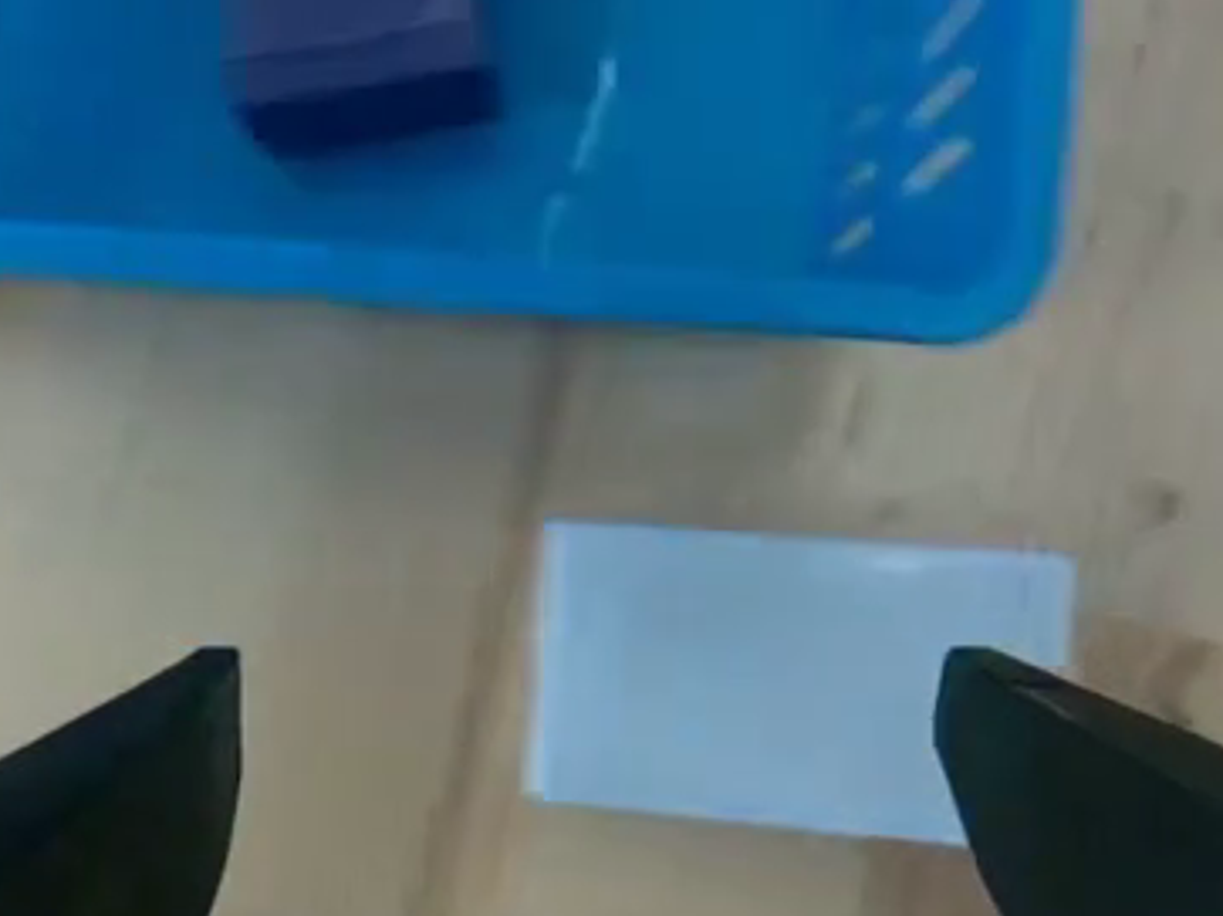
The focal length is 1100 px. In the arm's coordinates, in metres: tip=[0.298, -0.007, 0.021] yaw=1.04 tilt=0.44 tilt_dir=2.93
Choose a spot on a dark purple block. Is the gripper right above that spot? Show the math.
Dark purple block: at (356, 8)
Spot straight below the gripper: (615, 664)
Error right in the picture ≈ -0.033 m
Error up in the picture ≈ 0.085 m
Picture right, in the arm's axes = (cos(yaw), sin(yaw)) = (cos(1.04), sin(1.04)) = (0.506, 0.862)
Picture up, in the arm's axes = (-sin(yaw), cos(yaw)) = (-0.862, 0.506)
Move = error right * picture right + error up * picture up = -0.033 * (0.506, 0.862) + 0.085 * (-0.862, 0.506) = (-0.090, 0.015) m
Goal = tip + move = (0.298, -0.007) + (-0.090, 0.015) = (0.208, 0.008) m
Length of the move = sqrt((-0.090)^2 + 0.015^2) = 0.091 m
Lined up (within 0.02 m)? 0.091 >= 0.02, so no
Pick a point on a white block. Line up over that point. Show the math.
White block: at (795, 684)
Spot straight below the gripper: (615, 664)
Error right in the picture ≈ 0.023 m
Error up in the picture ≈ -0.003 m
Picture right, in the arm's axes = (cos(yaw), sin(yaw)) = (cos(1.04), sin(1.04)) = (0.506, 0.862)
Picture up, in the arm's axes = (-sin(yaw), cos(yaw)) = (-0.862, 0.506)
Move = error right * picture right + error up * picture up = 0.023 * (0.506, 0.862) + (-0.003) * (-0.862, 0.506) = (0.014, 0.018) m
Goal = tip + move = (0.298, -0.007) + (0.014, 0.018) = (0.312, 0.011) m
Length of the move = sqrt(0.014^2 + 0.018^2) = 0.023 m
Lined up before moving (within 0.02 m)? 0.023 >= 0.02, so no
